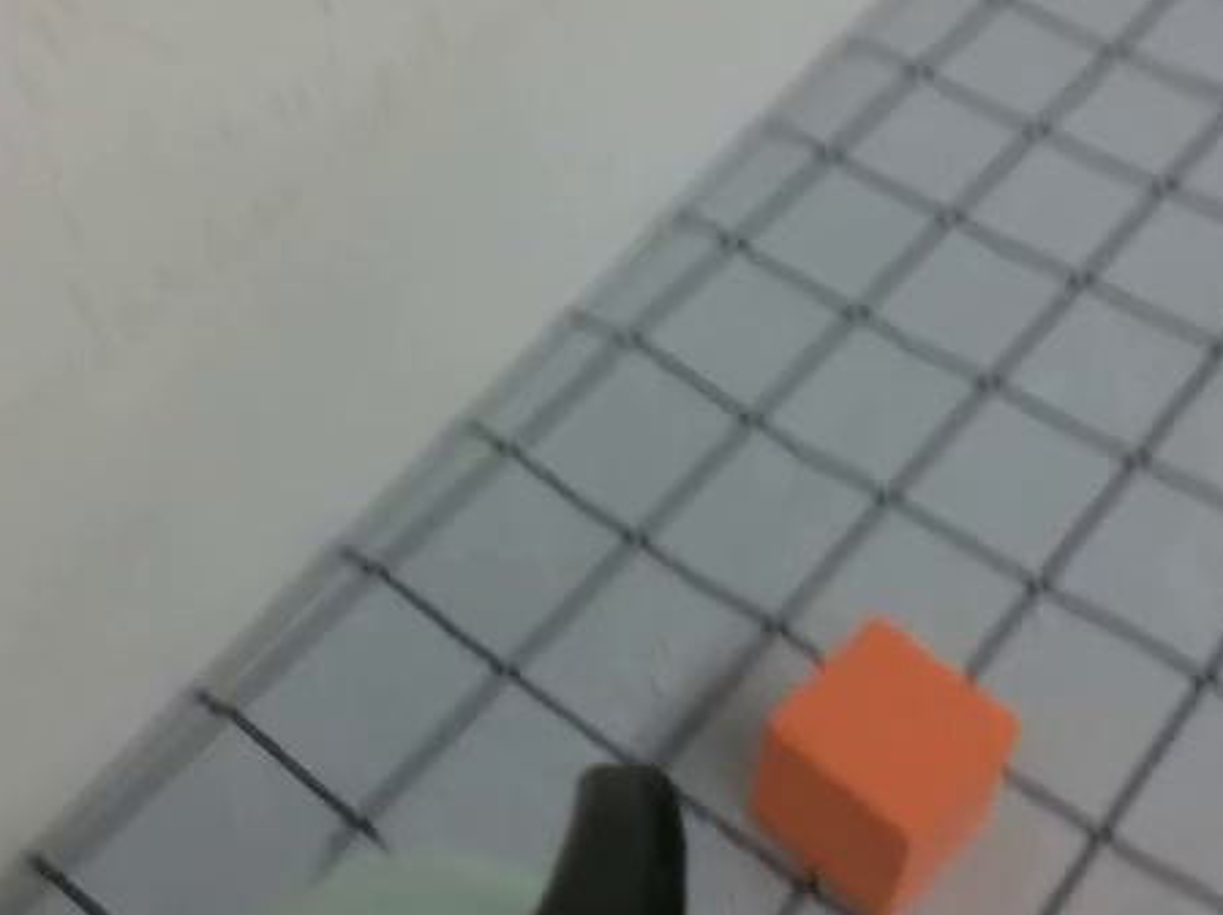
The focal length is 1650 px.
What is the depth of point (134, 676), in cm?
43.8
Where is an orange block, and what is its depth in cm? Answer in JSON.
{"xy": [883, 755], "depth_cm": 38.7}
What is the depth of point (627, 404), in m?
0.54
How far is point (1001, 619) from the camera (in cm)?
47.5
